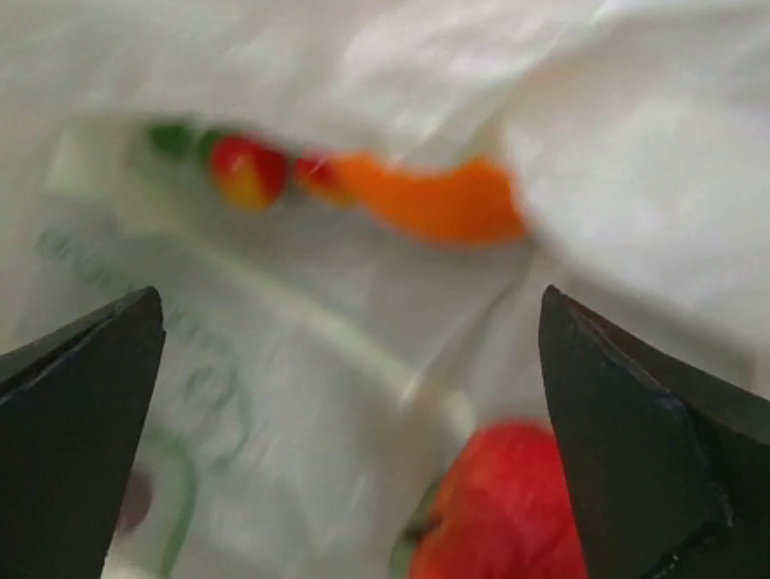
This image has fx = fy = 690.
Query: Relative to the gripper, how far over to the left or right is the red fruit at (249, 171)? I need it in cm. Use a full sentence.
Result: To be in line with the red fruit at (249, 171), the fingertips should slide 3.4 centimeters left.
Query: Would a 3.5 centimeters advance of the TCP along its approach vector fall short of the red fruit at (249, 171)? Return a boolean.
Result: true
